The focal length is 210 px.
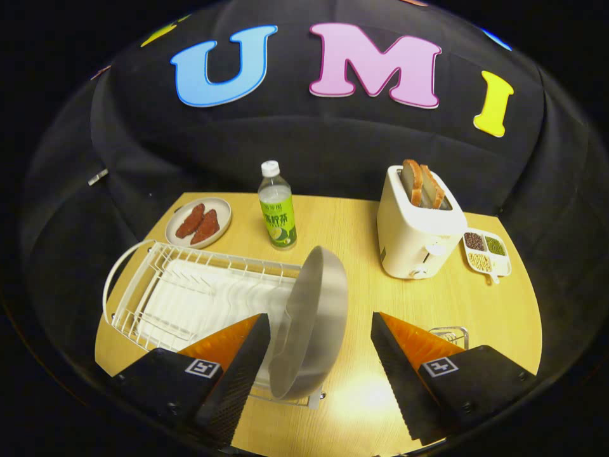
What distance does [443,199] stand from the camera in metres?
0.321

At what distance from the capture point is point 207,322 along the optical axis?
1.025ft

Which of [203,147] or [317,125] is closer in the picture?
[317,125]

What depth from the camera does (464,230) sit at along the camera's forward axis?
0.260 metres

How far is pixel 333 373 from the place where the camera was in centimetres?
24.1

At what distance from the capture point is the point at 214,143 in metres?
0.558

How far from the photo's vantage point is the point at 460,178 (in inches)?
21.97

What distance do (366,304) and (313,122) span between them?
0.520 meters

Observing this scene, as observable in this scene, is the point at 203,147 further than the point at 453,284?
Yes

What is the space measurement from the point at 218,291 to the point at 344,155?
0.516 metres

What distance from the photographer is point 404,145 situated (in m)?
0.514

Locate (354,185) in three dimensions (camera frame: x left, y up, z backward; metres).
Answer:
(-0.159, 0.159, -0.640)

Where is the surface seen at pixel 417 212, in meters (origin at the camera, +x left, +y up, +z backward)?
(-0.174, 0.029, -0.288)

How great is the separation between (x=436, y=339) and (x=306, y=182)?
0.617 metres

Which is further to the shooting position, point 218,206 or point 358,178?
point 358,178

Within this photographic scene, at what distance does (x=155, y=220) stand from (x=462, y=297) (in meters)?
1.142

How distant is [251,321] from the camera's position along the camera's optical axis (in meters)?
0.126

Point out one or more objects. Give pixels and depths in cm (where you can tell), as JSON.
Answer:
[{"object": "green-labelled bottle", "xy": [276, 206], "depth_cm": 36.1}, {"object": "white toaster", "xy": [417, 238], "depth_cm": 28.2}, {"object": "white wire dish rack", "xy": [166, 285]}, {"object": "grey plate", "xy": [309, 324]}, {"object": "wooden table", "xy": [351, 223], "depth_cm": 50.1}, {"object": "wire basket", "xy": [451, 332]}]
